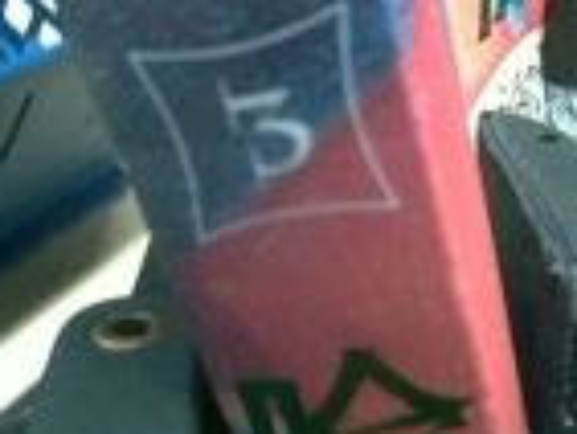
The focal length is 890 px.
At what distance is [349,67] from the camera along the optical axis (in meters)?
0.053

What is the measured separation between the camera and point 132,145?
0.060 meters

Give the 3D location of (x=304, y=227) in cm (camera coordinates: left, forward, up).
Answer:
(-0.1, 6.1, -0.1)

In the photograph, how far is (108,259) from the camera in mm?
314

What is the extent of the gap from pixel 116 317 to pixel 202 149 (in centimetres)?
2.7

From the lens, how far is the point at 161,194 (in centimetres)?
6.2

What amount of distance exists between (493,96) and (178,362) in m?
0.081

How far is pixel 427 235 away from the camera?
5.9 cm

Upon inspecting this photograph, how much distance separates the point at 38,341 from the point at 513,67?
0.191 meters

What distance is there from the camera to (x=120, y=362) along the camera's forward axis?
74 mm

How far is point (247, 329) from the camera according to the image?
6.7 cm

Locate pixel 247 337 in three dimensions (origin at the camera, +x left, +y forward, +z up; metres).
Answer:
(0.003, 0.068, -0.009)

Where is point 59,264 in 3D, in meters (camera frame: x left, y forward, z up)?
(0.077, 0.303, -0.015)

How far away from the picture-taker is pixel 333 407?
0.229 ft

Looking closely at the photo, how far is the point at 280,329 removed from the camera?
67 millimetres
